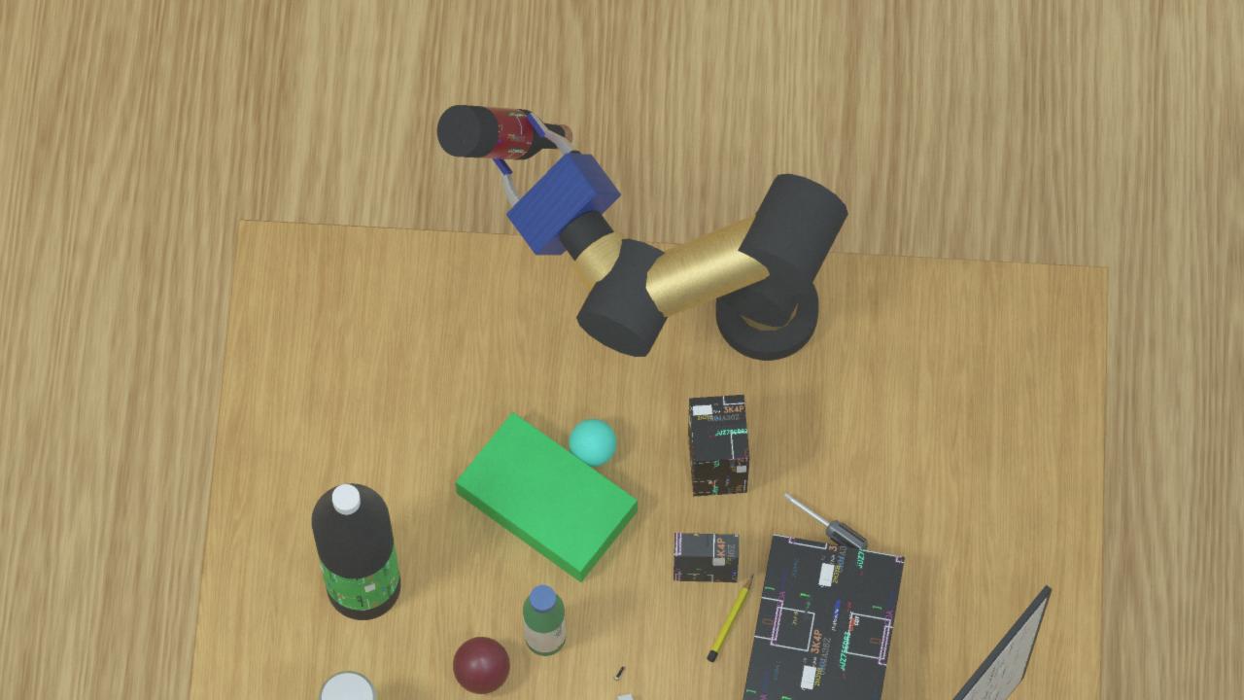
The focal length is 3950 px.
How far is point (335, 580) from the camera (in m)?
4.51
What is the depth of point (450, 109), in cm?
455.5
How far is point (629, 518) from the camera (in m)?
4.66
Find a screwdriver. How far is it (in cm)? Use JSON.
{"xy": [835, 529], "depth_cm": 464.8}
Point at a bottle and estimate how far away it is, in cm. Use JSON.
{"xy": [357, 551], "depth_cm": 441.1}
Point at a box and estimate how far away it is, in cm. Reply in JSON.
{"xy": [718, 445], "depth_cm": 458.1}
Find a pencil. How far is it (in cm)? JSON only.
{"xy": [729, 621], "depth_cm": 462.1}
